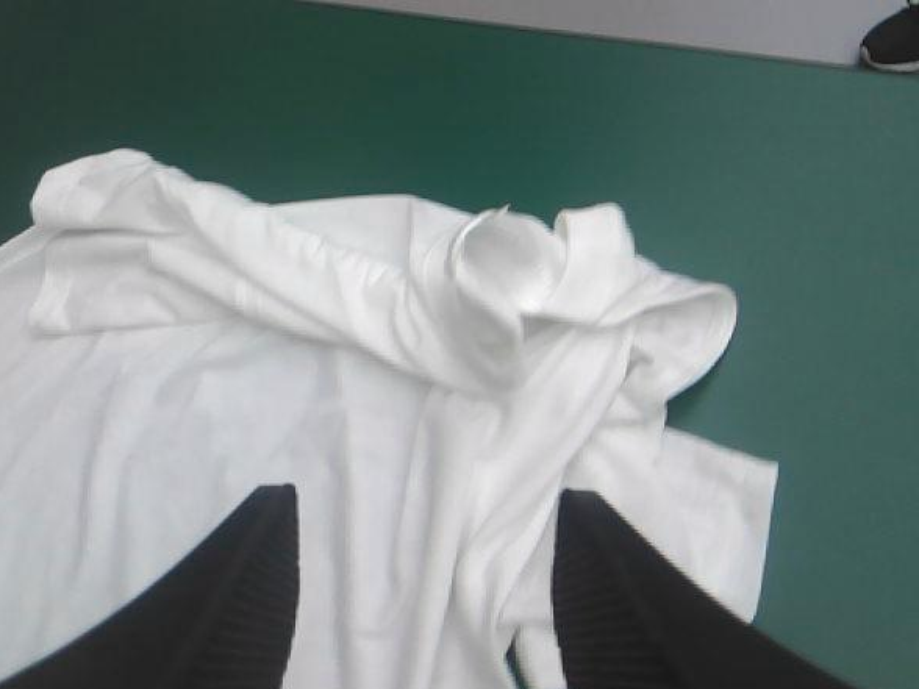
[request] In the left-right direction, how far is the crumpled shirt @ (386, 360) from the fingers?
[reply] Left by 2.0 centimetres
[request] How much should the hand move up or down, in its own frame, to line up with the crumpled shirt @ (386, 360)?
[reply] Down by 9.2 centimetres
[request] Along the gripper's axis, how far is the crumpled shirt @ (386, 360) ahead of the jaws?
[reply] ~30.1 centimetres
